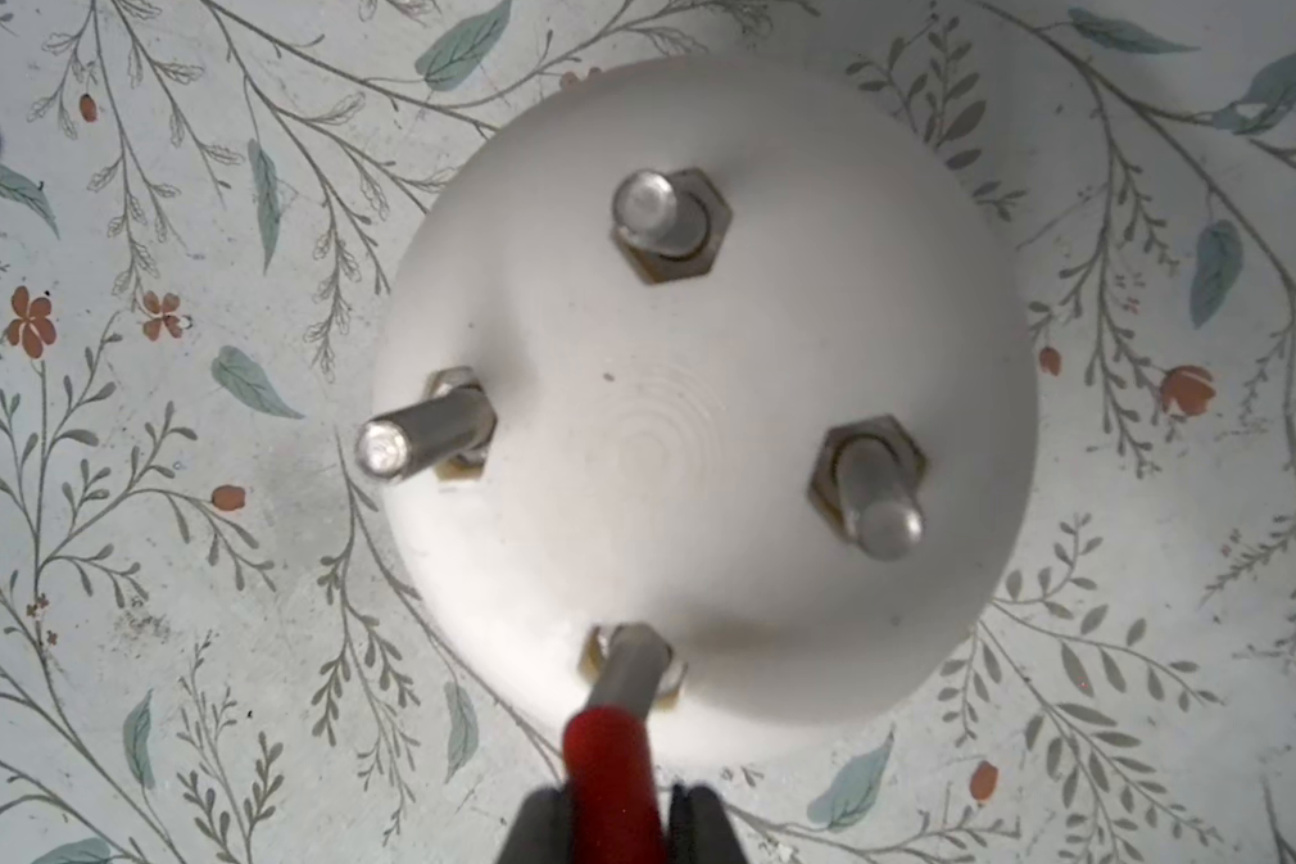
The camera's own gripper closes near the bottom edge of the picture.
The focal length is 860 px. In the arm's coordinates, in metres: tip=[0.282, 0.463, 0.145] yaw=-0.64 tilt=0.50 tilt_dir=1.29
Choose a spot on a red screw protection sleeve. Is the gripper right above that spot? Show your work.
Red screw protection sleeve: at (607, 828)
Going straight down, the gripper lands at: (635, 836)
Offset right in the image ~ 0.000 m
Offset up in the image ~ 0.009 m
Image right, in the arm's axes = (cos(yaw), sin(yaw)) = (cos(-0.64), sin(-0.64)) = (0.802, -0.597)
Image up, in the arm's axes = (-sin(yaw), cos(yaw)) = (0.597, 0.802)
Move = offset right * image right + offset up * image up = 0.000 * (0.802, -0.597) + 0.009 * (0.597, 0.802) = (0.005, 0.007) m
Goal = tip + move = (0.282, 0.463) + (0.005, 0.007) = (0.287, 0.470) m
Length of the move = sqrt(0.005**2 + 0.007**2) = 0.009 m
Lined up (within 0.02 m)? 0.009 < 0.02, so yes
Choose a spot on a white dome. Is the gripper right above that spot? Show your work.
White dome: at (703, 414)
Going straight down, the gripper lands at: (635, 836)
Offset right in the image ~ 0.006 m
Offset up in the image ~ 0.043 m
Image right, in the arm's axes = (cos(yaw), sin(yaw)) = (cos(-0.64), sin(-0.64)) = (0.802, -0.597)
Image up, in the arm's axes = (-sin(yaw), cos(yaw)) = (0.597, 0.802)
Move = offset right * image right + offset up * image up = 0.006 * (0.802, -0.597) + 0.043 * (0.597, 0.802) = (0.030, 0.031) m
Goal = tip + move = (0.282, 0.463) + (0.030, 0.031) = (0.312, 0.494) m
Length of the move = sqrt(0.030**2 + 0.031**2) = 0.043 m
Lined up (within 0.02 m)? 0.043 >= 0.02, so no
